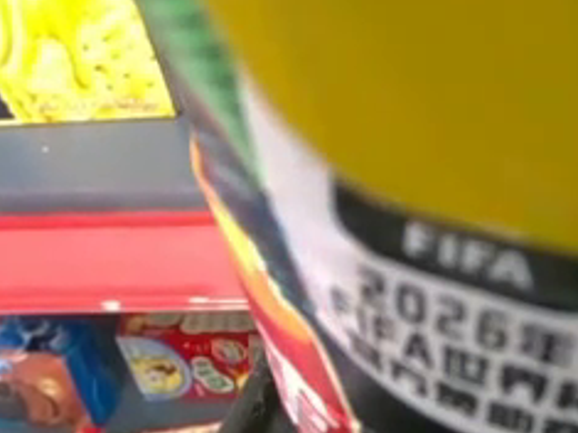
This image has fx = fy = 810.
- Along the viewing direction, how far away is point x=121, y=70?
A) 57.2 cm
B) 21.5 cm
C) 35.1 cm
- C)
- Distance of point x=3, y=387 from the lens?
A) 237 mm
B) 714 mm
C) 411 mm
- B)
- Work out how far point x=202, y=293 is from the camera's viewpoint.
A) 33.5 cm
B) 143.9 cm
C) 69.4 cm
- A)
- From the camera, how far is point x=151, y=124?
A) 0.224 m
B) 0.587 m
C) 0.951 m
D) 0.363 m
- D)
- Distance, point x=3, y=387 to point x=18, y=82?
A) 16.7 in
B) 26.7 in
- A)
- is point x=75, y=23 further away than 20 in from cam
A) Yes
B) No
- B)
